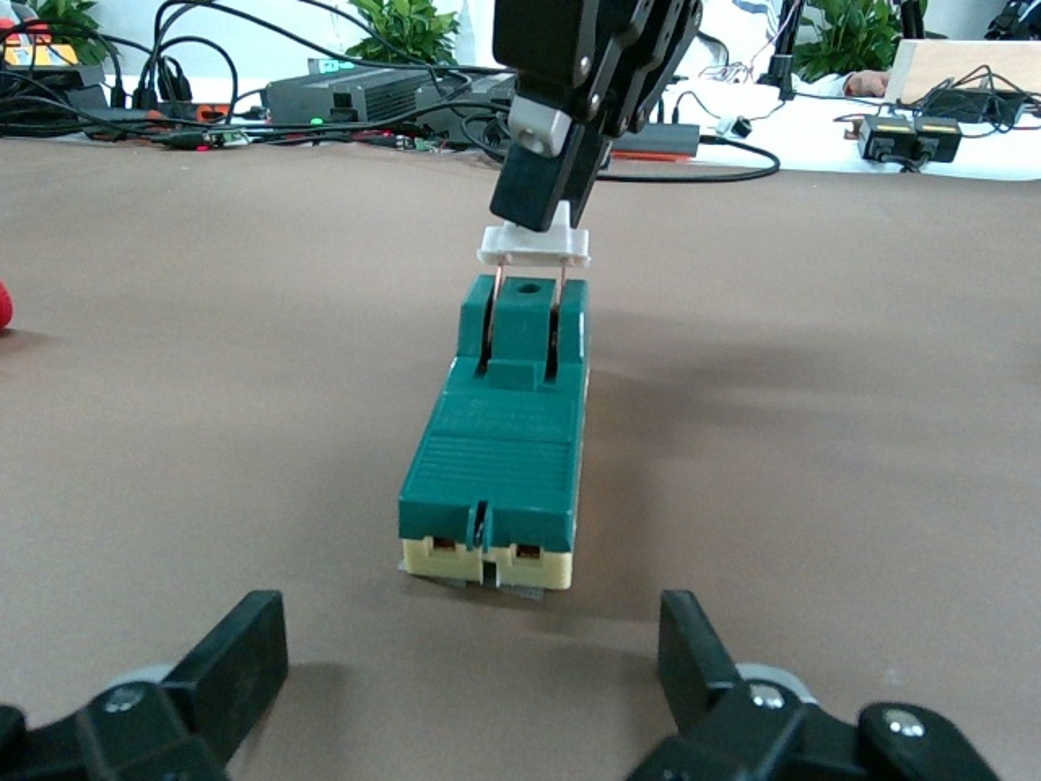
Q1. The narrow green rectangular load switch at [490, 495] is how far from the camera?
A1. 6.1 in.

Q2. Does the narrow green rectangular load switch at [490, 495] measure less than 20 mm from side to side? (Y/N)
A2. N.

